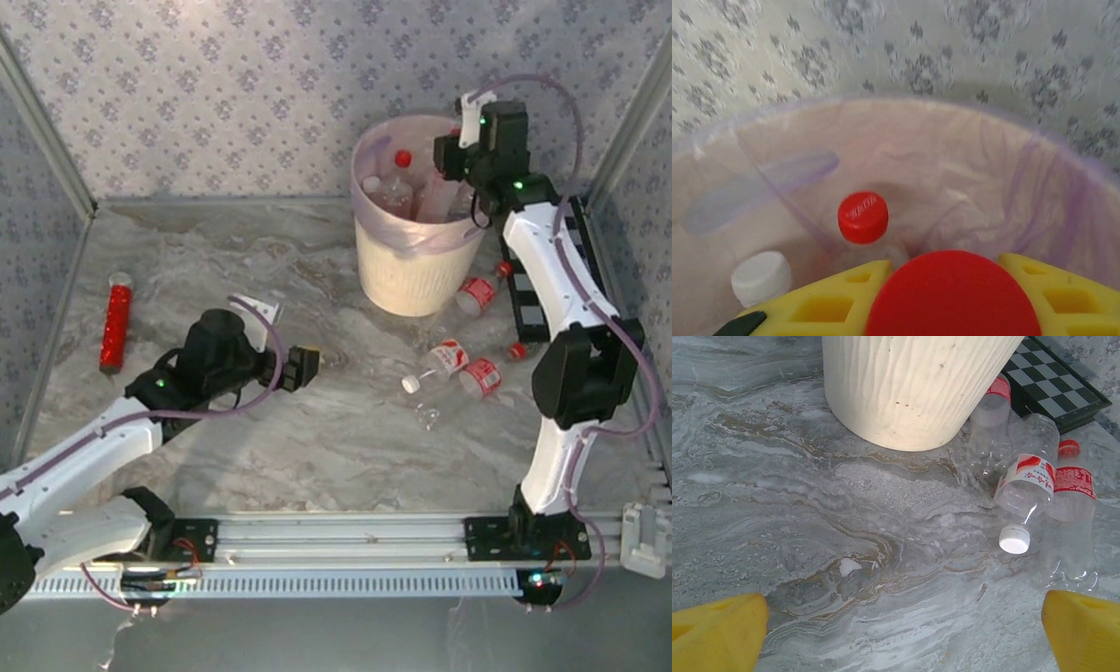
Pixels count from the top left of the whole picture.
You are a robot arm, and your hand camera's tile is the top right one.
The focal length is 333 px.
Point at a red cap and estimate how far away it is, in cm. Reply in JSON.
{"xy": [863, 218], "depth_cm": 19.4}
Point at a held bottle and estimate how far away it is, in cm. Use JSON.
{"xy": [953, 319], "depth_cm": 5.9}
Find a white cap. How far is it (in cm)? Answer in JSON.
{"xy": [761, 276], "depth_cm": 20.6}
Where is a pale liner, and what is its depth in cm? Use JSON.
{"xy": [1077, 200], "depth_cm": 15.1}
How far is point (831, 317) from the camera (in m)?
0.065
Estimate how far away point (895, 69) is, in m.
0.314
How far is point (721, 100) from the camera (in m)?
0.401
